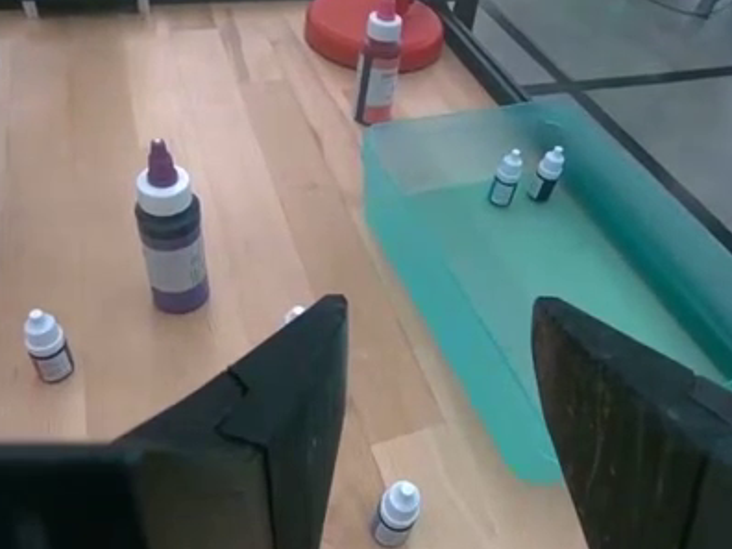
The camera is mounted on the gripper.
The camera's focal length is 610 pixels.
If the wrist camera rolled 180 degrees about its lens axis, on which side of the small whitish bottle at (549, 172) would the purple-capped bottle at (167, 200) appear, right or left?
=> Right
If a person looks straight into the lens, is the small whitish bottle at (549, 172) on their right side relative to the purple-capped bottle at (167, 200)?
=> No
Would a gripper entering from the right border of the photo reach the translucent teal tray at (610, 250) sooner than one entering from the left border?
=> Yes
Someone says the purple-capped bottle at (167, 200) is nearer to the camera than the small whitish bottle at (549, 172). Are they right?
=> Yes
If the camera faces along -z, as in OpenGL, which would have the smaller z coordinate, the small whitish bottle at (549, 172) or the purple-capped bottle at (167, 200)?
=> The small whitish bottle
